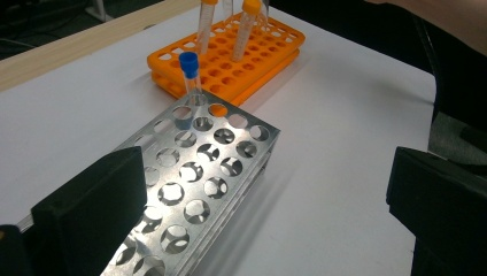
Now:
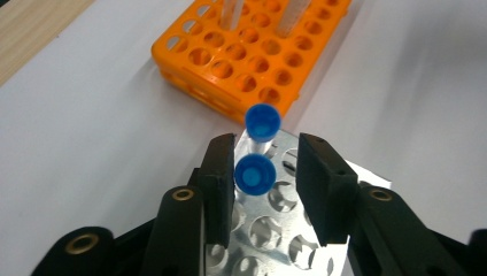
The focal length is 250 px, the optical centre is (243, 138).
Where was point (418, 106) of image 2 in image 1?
[339, 125]
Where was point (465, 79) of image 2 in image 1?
[378, 115]
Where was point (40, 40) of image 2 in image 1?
[78, 58]
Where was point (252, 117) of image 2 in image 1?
[182, 57]
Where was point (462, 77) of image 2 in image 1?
[375, 113]
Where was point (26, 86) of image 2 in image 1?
[60, 76]
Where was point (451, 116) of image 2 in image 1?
[364, 135]
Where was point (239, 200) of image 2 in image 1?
[174, 121]
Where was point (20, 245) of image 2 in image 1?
[19, 161]
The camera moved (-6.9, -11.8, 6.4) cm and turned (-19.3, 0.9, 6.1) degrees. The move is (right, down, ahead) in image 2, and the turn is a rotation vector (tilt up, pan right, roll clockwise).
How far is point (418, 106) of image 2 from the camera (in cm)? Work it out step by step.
In image 1: (339, 125)
Lens distortion: small
Without the rotation = (339, 125) rotated by (19.3, -0.9, -6.1) degrees = (336, 25)
Shift in x = 336 - 418 = -82 px
Pixels from centre = 336 - 243 = 93 px
Depth = (focal length × move right - pixels from centre × move ahead) / shift = (250 × (-6.9) - 93 × 6.4) / (-82) = (-1725 - 595.2) / (-82) = -2320.2 / (-82) = 28.3 cm
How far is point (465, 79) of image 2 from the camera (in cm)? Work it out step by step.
In image 1: (378, 115)
Lens distortion: small
Without the rotation = (378, 115) rotated by (19.3, -0.9, -6.1) degrees = (379, 8)
Shift in x = 379 - 465 = -86 px
Pixels from centre = 379 - 243 = 136 px
Depth = (focal length × move right - pixels from centre × move ahead) / shift = (250 × (-6.9) - 136 × 6.4) / (-86) = (-1725 - 870.4) / (-86) = -2595.4 / (-86) = 30.2 cm
